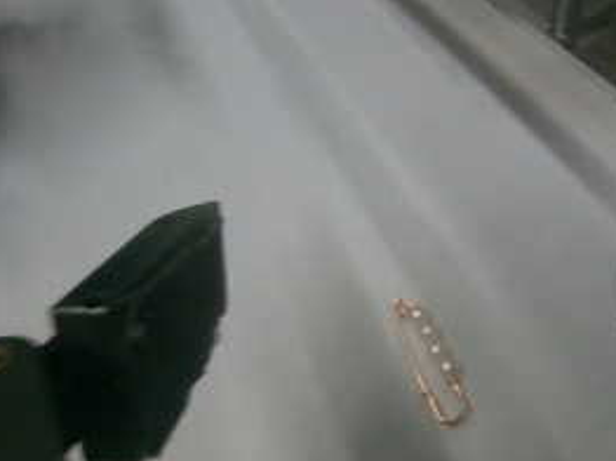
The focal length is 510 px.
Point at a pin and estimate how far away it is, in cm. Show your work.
Location: (405, 311)
Edges: (408, 300), (458, 424)
Apparent size = √((458 - 408)² + (424 - 300)²) = 134 px
Actual size ≈ 3.7 cm
Depth = focal length · actual size / apparent size = 510 · 3.7 / 134 = 14.1 cm
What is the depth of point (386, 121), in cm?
20.2
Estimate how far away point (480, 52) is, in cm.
22.1
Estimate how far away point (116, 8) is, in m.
0.275
